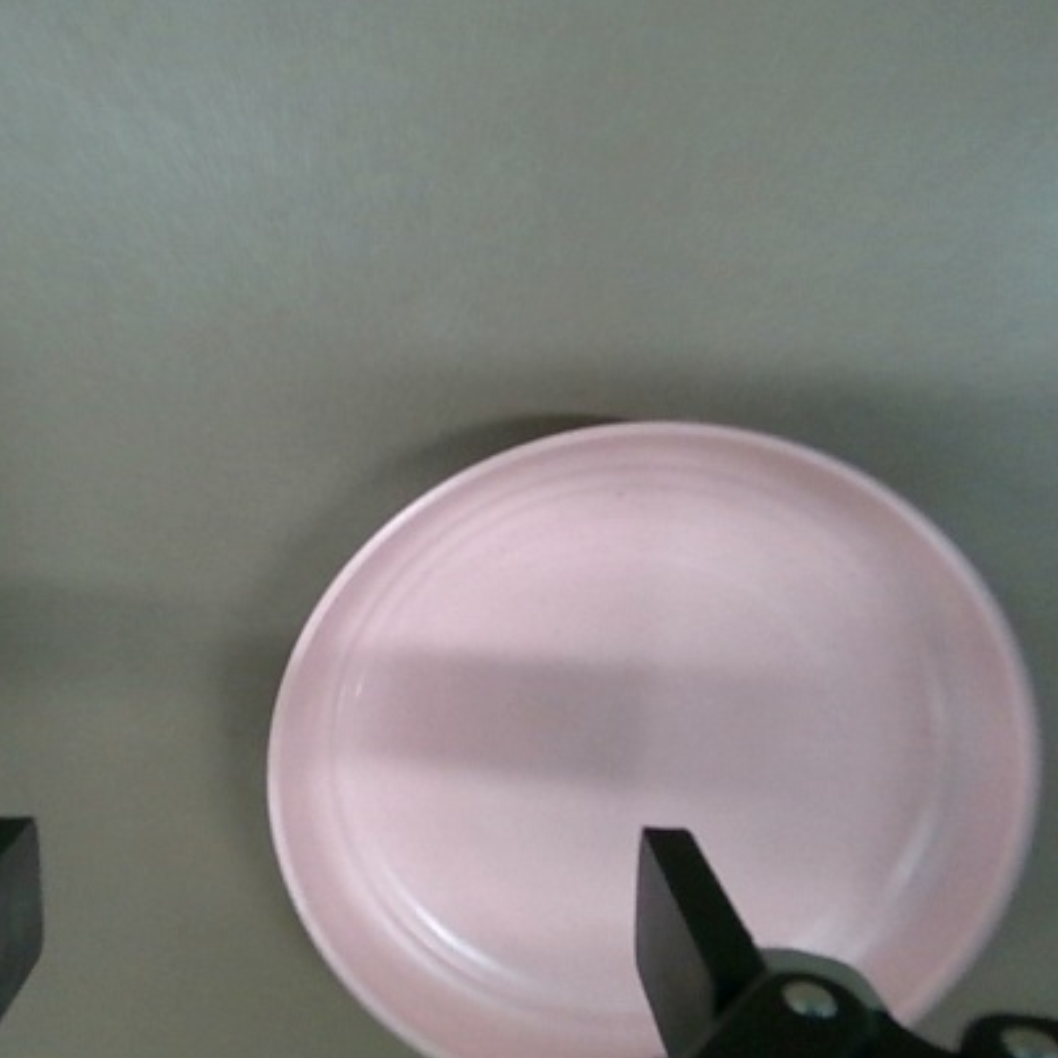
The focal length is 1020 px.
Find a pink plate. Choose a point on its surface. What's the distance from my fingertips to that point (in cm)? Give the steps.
Where the fingertips would meet: pixel (339, 882), depth ≈ 16.4 cm
Pink plate: pixel (656, 750), depth ≈ 27.9 cm
Forward = object depth - fingertip depth = 27.9 - 16.4 = 11.5 cm
Right of the fingertips ≈ 8.0 cm
Down from the fingertips ≈ 0.7 cm
Total distance = sqrt(forward^2 + right^2 + down^2) = sqrt(11.5^2 + 8.0^2 + 0.7^2) = 14.0 cm
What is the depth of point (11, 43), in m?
0.25
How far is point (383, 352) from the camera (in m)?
0.26
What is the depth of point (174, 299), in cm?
26.4
